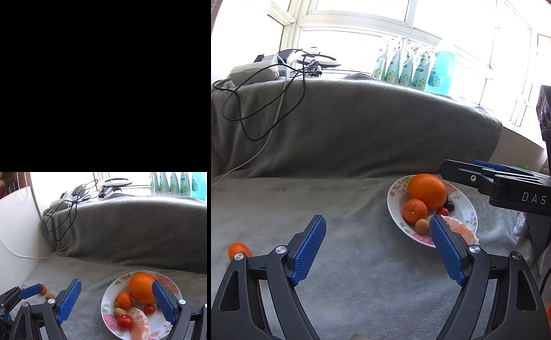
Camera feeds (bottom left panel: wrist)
the point at <51, 253> camera range = 53.0 cm
3D distance between the floral plate at <173, 286> and the grey blanket at <90, 277> = 24.0 cm
the point at <65, 185> distance to camera = 49.8 cm
closer: the grey blanket at <90, 277> or the point at <71, 189> = the grey blanket at <90, 277>
distance camera to the peeled grapefruit wedge at <140, 329> = 13.7 cm
